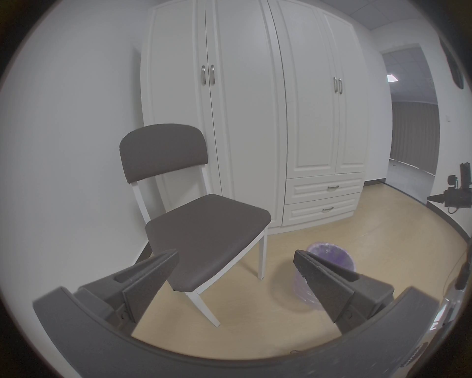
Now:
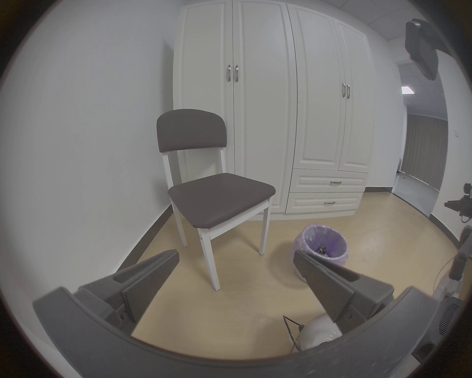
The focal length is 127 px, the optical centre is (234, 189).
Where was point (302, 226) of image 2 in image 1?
[301, 237]
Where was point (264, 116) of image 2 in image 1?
[249, 122]
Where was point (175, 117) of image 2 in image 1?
[144, 137]
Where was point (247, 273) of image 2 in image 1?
[248, 303]
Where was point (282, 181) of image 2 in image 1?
[276, 193]
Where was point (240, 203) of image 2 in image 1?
[229, 246]
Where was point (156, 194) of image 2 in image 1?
[138, 221]
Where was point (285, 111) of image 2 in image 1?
[273, 115]
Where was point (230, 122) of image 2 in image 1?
[210, 133]
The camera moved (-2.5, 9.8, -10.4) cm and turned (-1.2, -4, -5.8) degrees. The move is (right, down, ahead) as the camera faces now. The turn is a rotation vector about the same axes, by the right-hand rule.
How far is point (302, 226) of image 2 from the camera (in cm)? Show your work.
Match in image 1: (301, 237)
Lens distortion: too large to triangulate
Depth ≈ 92.7 cm
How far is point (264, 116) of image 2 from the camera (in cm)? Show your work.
Match in image 1: (249, 122)
Lens distortion: too large to triangulate
Depth ≈ 70.5 cm
